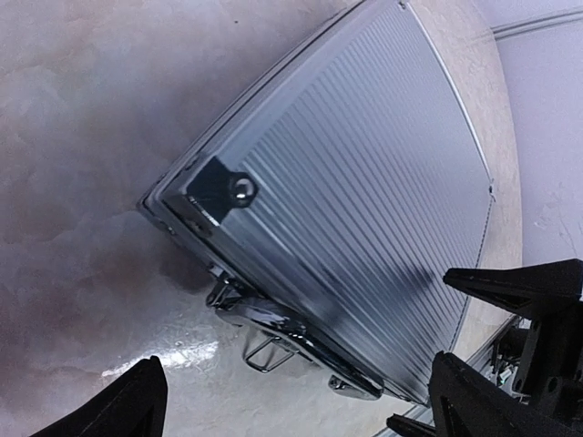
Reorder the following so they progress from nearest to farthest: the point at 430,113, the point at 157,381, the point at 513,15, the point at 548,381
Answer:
the point at 157,381
the point at 548,381
the point at 430,113
the point at 513,15

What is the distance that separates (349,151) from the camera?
0.416 feet

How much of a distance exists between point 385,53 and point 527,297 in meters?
0.149

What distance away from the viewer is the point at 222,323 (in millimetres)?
156

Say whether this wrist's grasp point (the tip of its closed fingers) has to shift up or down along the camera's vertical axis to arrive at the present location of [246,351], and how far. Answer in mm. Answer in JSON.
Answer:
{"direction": "down", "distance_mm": 21}

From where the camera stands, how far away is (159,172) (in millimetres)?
138

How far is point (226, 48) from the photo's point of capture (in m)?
0.160

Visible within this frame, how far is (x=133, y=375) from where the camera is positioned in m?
0.078

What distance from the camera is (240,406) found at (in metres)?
0.159

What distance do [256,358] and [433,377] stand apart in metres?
0.104

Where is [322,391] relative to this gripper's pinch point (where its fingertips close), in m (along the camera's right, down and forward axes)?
(0.020, 0.067, 0.104)

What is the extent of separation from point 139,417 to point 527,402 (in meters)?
0.197

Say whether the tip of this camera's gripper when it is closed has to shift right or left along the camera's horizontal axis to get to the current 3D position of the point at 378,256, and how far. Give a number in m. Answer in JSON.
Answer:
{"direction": "right", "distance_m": 0.036}

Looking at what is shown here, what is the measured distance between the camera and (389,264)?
14.3 cm

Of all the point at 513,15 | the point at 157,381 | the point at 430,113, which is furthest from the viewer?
the point at 513,15

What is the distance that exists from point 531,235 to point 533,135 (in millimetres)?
254

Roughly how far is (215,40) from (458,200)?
181 mm

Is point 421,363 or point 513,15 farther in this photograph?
point 513,15

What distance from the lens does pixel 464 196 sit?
0.665 feet

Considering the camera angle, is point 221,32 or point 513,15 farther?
point 513,15

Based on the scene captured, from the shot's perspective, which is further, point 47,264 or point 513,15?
point 513,15

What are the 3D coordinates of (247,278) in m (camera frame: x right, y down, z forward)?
(-0.015, 0.020, 0.107)

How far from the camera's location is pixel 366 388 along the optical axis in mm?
139

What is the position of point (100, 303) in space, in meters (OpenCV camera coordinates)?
(-0.082, 0.036, 0.118)

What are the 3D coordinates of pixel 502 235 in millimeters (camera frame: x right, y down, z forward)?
(372, 29, 487)

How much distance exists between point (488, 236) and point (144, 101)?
479 mm

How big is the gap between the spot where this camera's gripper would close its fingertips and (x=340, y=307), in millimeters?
36
